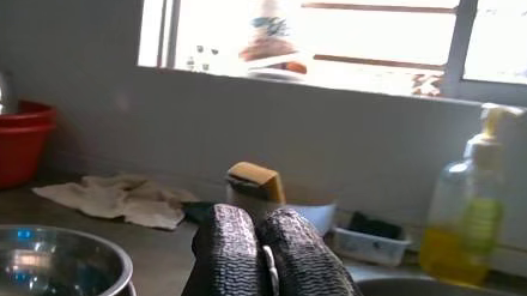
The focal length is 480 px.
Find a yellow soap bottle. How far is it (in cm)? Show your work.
Pixel: (461, 236)
Edge pixels: (450, 282), (491, 104)
Apparent size = sqrt((491 - 450)^2 + (282 - 104)^2) = 183 px
Physical size: about 19.7 cm
Depth = focal length * physical size / apparent size = 480 * 19.7 / 183 = 51.7 cm
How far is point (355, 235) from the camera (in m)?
0.55
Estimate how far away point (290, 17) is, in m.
0.82
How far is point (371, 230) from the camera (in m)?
0.59
